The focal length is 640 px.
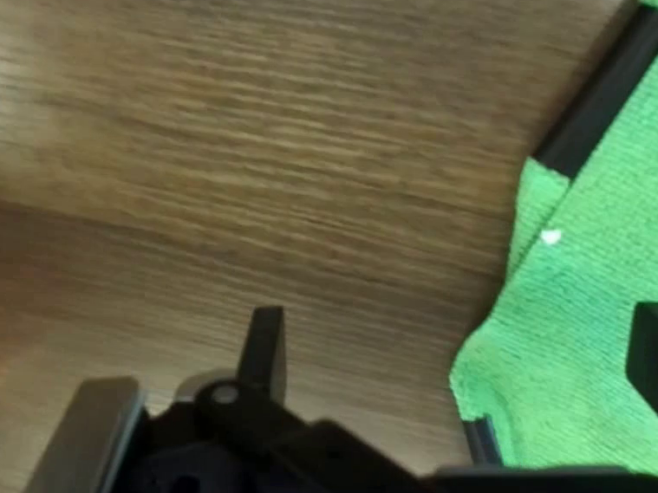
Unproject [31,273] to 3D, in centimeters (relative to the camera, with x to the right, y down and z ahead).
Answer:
(-11.0, 1.0, 24.2)

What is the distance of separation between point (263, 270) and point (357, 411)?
0.207ft

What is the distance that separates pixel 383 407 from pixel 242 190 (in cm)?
9.3

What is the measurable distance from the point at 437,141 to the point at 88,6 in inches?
4.70

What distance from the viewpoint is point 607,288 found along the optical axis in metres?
0.199

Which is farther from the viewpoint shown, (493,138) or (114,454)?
(493,138)

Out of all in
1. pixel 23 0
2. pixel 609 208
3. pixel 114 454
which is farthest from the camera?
pixel 23 0

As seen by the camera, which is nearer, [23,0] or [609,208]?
[609,208]

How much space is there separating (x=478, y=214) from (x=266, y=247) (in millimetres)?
72

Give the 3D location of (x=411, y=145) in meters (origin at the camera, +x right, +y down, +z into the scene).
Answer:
(0.026, -0.032, 0.202)

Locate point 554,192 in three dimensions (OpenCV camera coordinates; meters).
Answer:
(0.069, -0.017, 0.193)

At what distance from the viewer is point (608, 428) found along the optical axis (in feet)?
0.698

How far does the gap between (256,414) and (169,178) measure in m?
0.131

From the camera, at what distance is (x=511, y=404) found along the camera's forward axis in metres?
0.217

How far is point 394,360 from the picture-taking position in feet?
0.736

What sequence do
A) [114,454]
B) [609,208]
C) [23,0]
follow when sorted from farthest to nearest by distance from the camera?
1. [23,0]
2. [609,208]
3. [114,454]

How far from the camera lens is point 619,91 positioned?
7.12 inches

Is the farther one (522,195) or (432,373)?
(432,373)

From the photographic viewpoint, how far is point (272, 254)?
8.71 inches

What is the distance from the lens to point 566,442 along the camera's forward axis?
0.714 feet

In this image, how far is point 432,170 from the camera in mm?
203

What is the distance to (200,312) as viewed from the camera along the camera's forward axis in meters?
0.233
